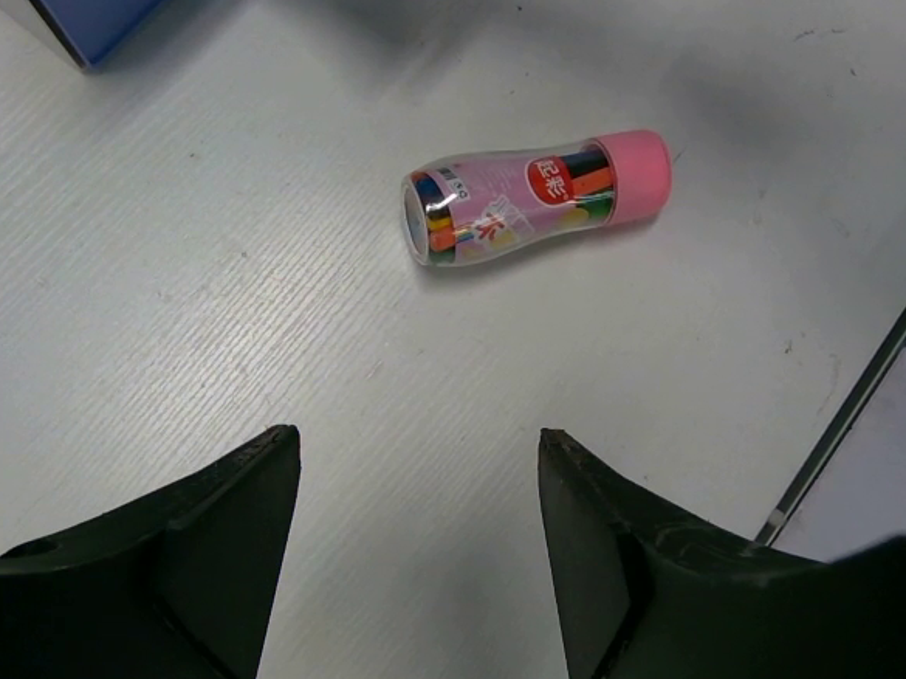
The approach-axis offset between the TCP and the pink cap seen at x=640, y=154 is 6.9 inches.
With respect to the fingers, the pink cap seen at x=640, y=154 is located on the right.
